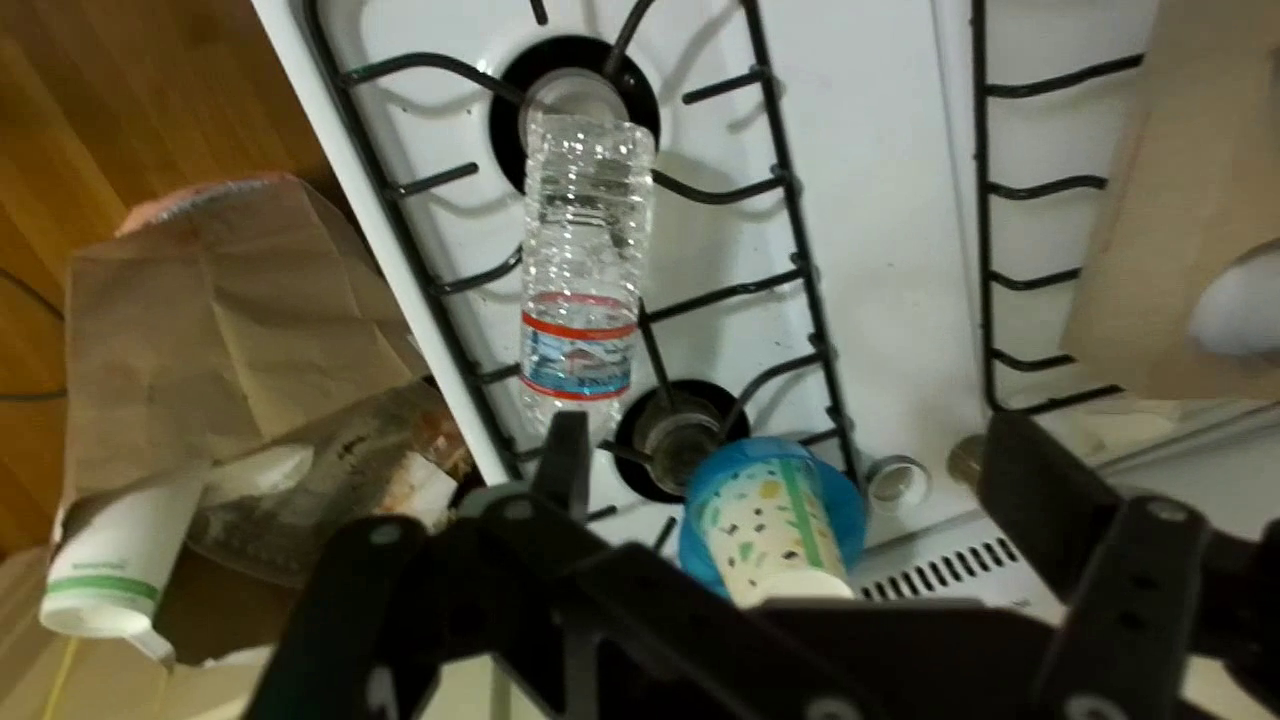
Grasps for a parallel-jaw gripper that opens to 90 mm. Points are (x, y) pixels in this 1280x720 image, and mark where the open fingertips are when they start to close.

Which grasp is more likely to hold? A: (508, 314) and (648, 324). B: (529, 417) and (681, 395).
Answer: A

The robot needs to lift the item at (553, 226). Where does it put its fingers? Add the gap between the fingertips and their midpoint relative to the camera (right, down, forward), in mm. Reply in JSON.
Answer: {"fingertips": [[502, 275], [660, 287]], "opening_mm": 84, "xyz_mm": [-34, -43, 390]}

